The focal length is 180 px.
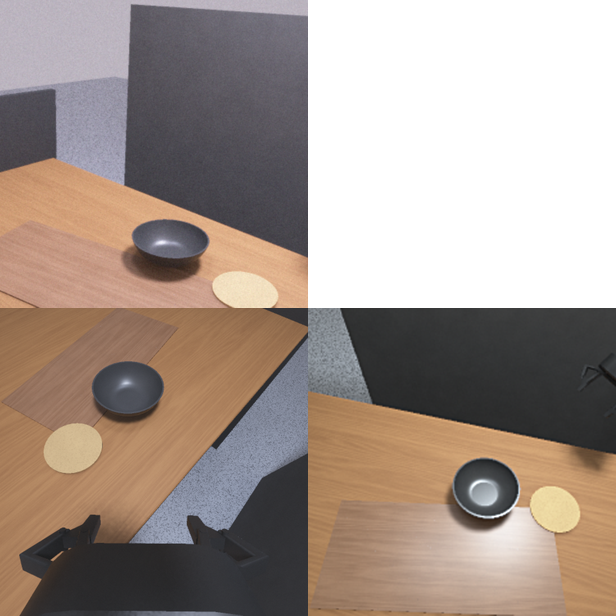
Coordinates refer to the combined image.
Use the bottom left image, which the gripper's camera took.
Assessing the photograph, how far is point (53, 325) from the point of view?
18.64 inches

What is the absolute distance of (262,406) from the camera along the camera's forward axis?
1.374 m

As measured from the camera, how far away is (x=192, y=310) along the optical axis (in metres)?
0.547

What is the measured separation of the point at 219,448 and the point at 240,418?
31.2 cm

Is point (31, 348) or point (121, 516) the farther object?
point (31, 348)

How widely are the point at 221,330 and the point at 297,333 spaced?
0.214 meters

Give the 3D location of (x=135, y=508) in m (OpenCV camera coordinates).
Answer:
(-0.031, 0.075, 0.281)

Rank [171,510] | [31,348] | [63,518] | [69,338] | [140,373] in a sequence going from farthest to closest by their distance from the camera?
[171,510]
[69,338]
[31,348]
[140,373]
[63,518]

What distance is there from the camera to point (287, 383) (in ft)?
4.931

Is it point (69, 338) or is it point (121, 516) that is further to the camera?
point (69, 338)

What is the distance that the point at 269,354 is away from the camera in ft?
1.566

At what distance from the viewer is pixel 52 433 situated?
1.049 feet

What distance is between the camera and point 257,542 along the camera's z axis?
650mm

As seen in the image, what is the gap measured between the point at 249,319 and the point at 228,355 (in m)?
0.195

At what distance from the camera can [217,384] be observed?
417 millimetres

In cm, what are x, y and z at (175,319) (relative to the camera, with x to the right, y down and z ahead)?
(6.0, -41.2, 52.0)

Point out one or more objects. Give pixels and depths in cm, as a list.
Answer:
- bowl [128, 388]: 38.2 cm
- coaster [73, 448]: 31.0 cm

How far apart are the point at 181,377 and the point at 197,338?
0.163 m
